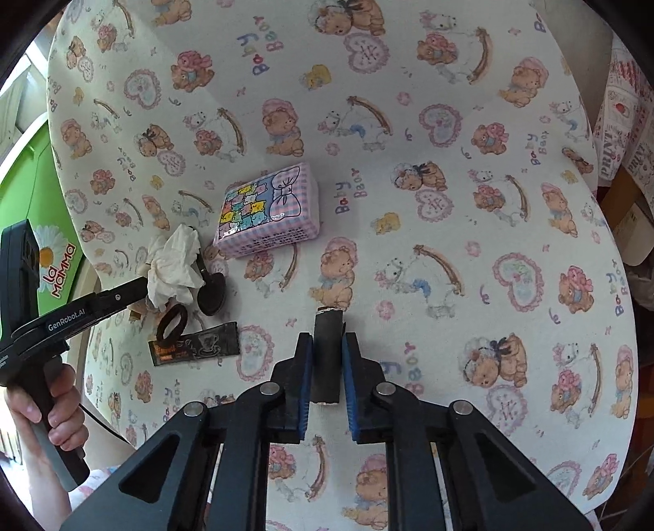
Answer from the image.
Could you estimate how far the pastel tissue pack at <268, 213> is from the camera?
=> 0.153 meters.
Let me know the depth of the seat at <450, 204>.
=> 0.146 meters.
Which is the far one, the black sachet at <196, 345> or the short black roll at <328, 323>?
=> The black sachet.
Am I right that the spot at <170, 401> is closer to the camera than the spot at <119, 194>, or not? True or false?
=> True.
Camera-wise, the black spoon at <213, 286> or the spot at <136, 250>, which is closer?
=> The black spoon at <213, 286>.
